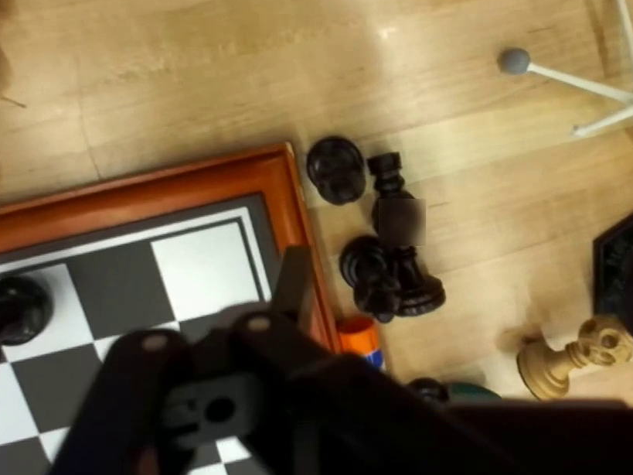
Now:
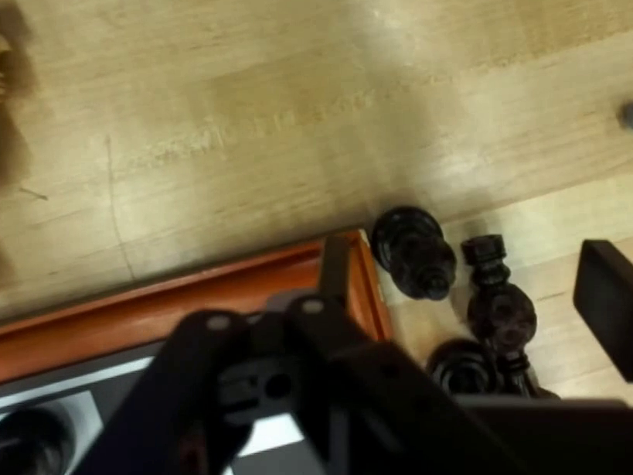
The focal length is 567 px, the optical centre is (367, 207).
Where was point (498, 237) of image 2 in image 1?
[397, 154]
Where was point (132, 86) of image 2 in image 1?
[98, 14]
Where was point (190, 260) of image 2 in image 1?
[147, 162]
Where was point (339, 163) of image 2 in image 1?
[272, 88]
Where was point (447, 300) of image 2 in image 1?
[357, 205]
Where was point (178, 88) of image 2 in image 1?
[137, 18]
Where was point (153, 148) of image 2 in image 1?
[116, 68]
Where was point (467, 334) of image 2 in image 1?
[371, 231]
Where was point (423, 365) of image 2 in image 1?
[336, 255]
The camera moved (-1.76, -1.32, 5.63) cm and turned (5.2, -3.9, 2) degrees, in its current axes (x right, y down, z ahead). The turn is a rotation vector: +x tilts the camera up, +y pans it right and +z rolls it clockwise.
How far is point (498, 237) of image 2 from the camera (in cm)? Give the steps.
Match in image 1: (397, 154)
Lens distortion: small
Without the rotation = (397, 154) rotated by (-5.2, 3.9, -2) degrees = (435, 204)
Disparity in x = 435 - 498 = -63 px
Pixels from centre = 435 - 367 = 68 px
Depth = (focal length * move right - pixels from centre * move ahead) / disparity = (567 * (-1.76) - 68 * 5.63) / (-63) = (-997.92 - 382.84) / (-63) = -1380.76 / (-63) = 21.9 cm
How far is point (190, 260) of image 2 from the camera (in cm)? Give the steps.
Match in image 1: (147, 162)
Lens distortion: small
Without the rotation = (147, 162) rotated by (-5.2, 3.9, -2) degrees = (190, 221)
Disparity in y = 221 - 260 = -39 px
Pixels from centre = 221 - 207 = 14 px
Depth = (focal length * move down - pixels from centre * move ahead) / disparity = (567 * (-1.32) - 14 * 5.63) / (-39) = (-748.44 - 78.82) / (-39) = -827.26 / (-39) = 21.2 cm
